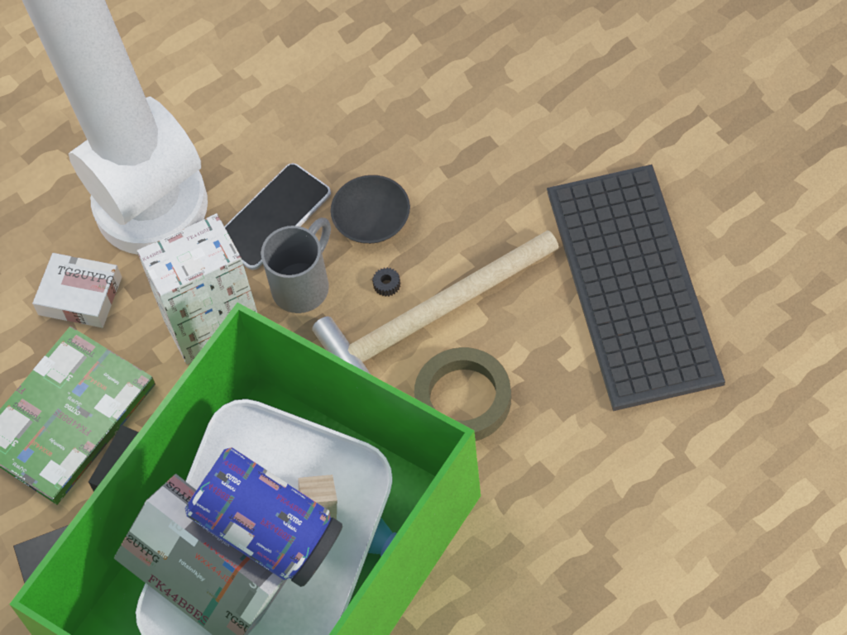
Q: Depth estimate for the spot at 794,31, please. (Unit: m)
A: 2.42
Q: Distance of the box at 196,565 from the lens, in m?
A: 1.97
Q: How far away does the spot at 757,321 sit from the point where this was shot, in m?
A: 2.23
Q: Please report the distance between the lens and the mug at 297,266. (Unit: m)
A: 2.30
